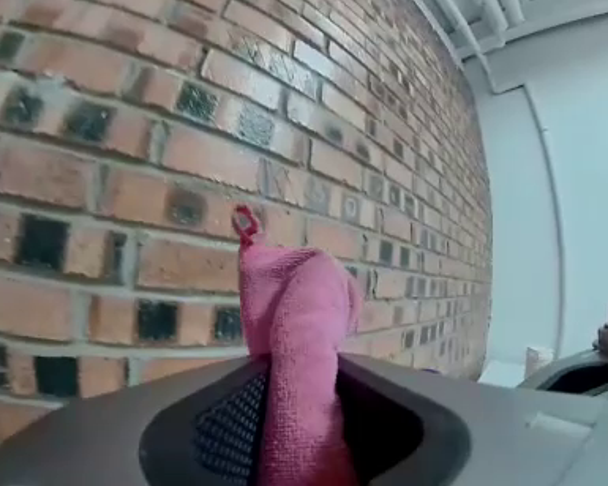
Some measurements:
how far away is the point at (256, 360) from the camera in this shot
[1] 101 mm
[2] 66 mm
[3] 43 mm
[1] 101 mm
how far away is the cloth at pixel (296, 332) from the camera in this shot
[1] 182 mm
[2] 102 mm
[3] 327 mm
[2] 102 mm
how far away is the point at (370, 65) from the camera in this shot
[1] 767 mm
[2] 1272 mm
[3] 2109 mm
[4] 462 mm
[4] 462 mm
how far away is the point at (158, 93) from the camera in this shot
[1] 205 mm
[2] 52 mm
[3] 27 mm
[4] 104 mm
[1] 205 mm
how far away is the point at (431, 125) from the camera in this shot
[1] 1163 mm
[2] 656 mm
[2] 656 mm
